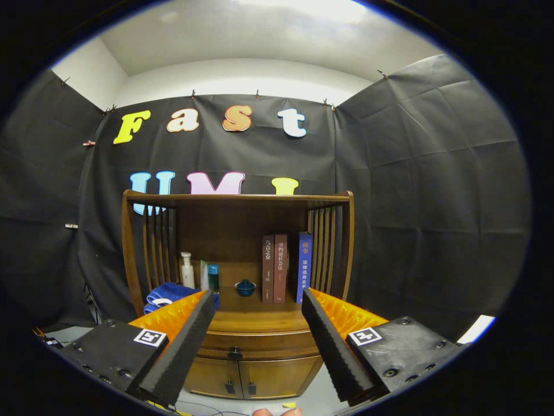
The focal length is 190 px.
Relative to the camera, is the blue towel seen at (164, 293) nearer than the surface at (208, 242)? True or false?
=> True.
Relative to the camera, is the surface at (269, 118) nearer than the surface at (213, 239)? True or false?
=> False.
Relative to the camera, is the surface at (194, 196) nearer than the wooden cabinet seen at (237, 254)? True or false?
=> True.
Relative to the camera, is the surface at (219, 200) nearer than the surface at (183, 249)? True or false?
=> True.
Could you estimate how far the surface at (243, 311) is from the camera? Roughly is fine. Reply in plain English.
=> In camera coordinates, the surface at (243, 311) has a depth of 19 inches.
